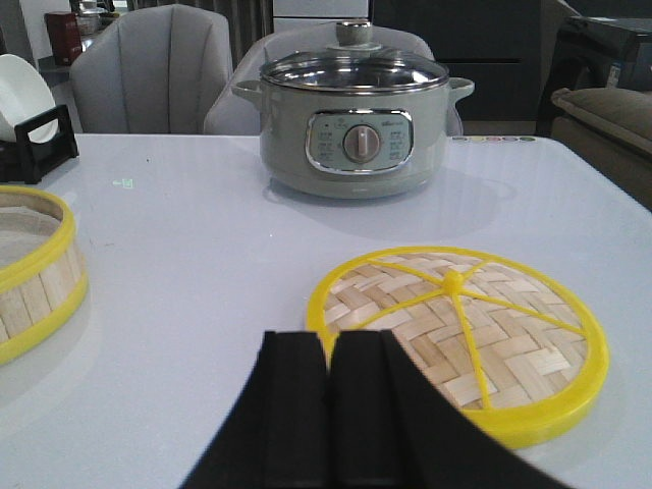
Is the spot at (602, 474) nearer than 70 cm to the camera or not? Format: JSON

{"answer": true}

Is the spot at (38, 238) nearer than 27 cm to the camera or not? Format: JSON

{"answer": false}

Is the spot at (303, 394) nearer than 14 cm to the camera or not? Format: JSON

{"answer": true}

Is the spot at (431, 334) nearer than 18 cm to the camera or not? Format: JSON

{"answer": false}

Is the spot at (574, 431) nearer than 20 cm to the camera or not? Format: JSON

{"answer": false}

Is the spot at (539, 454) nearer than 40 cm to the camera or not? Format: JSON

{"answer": true}

